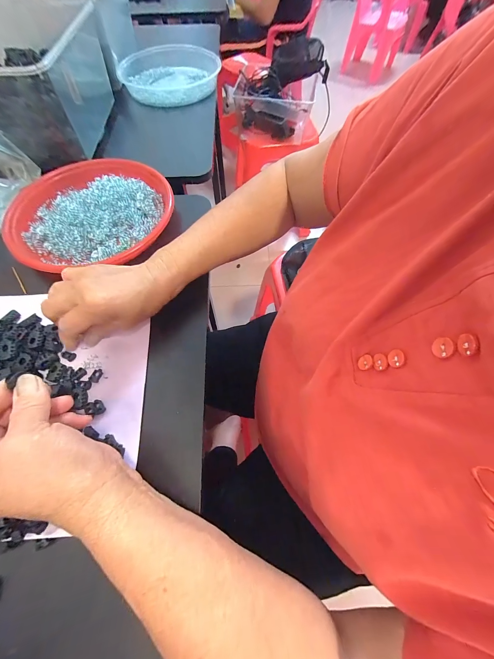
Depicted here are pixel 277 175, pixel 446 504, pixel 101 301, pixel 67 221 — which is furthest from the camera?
pixel 67 221

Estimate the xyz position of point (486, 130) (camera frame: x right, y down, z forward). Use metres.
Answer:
(0.136, -0.113, 0.140)

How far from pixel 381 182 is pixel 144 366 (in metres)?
0.288

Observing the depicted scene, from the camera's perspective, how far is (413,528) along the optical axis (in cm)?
14.5

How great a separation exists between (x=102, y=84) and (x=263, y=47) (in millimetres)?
1894

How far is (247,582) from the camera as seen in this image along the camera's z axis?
0.174m

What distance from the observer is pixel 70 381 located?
271mm

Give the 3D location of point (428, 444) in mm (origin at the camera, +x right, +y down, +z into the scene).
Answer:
(106, 67, 143)

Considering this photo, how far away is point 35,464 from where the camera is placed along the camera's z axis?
0.151m

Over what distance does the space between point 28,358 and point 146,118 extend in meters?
0.606

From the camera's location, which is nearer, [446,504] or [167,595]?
[446,504]

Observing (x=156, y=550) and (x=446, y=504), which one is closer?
(x=446, y=504)

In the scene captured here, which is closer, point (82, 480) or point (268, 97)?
point (82, 480)

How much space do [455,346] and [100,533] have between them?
0.245 m

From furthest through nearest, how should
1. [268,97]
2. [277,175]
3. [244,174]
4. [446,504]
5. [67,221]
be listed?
[244,174]
[268,97]
[67,221]
[277,175]
[446,504]

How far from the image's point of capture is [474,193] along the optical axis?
0.141 metres

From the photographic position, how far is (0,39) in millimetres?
500

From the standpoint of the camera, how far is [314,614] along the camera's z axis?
18.0 centimetres

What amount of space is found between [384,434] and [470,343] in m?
0.076

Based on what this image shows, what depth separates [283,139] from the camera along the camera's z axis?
40.74 inches

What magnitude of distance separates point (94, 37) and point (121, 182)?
0.348 metres

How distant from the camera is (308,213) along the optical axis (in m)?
0.343

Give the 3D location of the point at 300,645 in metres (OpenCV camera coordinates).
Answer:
(0.035, 0.209, 0.163)
